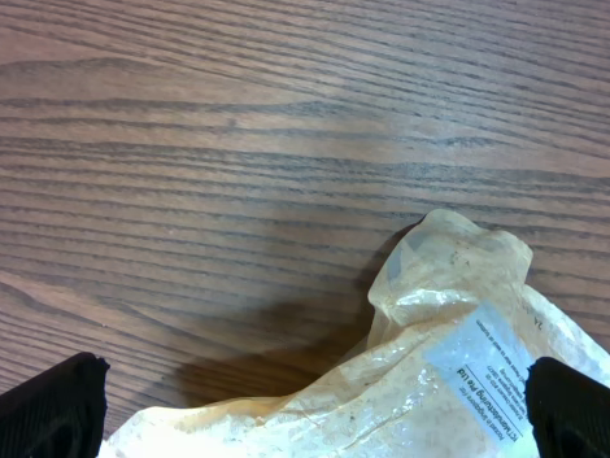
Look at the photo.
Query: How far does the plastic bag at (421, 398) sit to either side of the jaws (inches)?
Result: 1.3in right, roughly.
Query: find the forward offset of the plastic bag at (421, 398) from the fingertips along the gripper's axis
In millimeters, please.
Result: Still 39mm.
